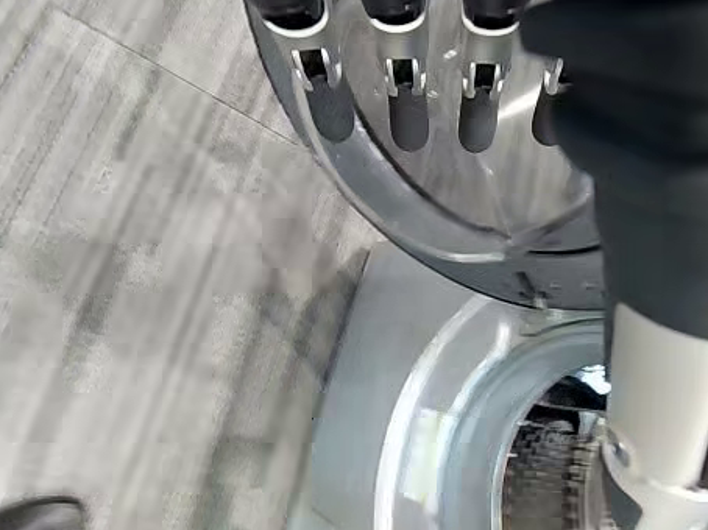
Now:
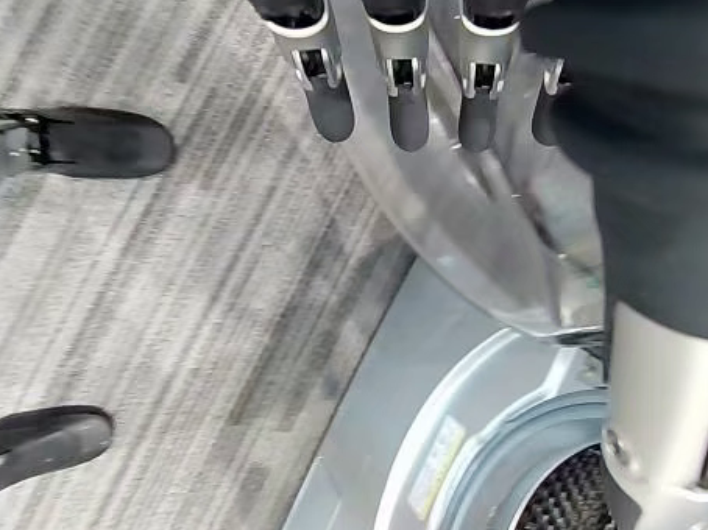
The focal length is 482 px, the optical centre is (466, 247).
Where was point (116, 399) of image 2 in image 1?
[84, 482]
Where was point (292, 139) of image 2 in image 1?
[231, 198]
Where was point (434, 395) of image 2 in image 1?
[405, 394]
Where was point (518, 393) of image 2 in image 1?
[480, 360]
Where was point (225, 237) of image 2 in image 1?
[177, 297]
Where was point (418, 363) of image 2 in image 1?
[385, 376]
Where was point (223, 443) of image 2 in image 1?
[199, 510]
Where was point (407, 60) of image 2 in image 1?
on the gripper
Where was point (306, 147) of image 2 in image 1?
[245, 203]
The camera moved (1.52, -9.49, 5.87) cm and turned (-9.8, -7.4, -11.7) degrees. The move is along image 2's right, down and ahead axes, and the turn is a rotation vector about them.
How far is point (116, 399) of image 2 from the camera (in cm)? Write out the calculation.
Match in image 1: (84, 482)
Lens distortion: small
Corrected for the turn = (84, 482) rotated by (9.8, 7.4, 11.7) degrees = (166, 308)
Shift in y = 308 - 399 = -91 px
Pixels from centre = 308 - 247 = 61 px
Depth = (focal length · move down - pixels from centre · move ahead) / shift = (482 · (-9.49) - 61 · 5.87) / (-91) = (-4574.18 - 358.07) / (-91) = -4932.25 / (-91) = 54.2 cm
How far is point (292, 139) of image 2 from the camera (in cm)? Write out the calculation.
Match in image 1: (231, 198)
Lens distortion: small
Corrected for the turn = (231, 198) rotated by (9.8, 7.4, 11.7) degrees = (319, 77)
Shift in y = 77 - 139 = -62 px
Pixels from centre = 77 - 247 = -170 px
Depth = (focal length · move down - pixels from centre · move ahead) / shift = (482 · (-9.49) - (-170) · 5.87) / (-62) = (-4574.18 - (-997.9)) / (-62) = -3576.28 / (-62) = 57.7 cm
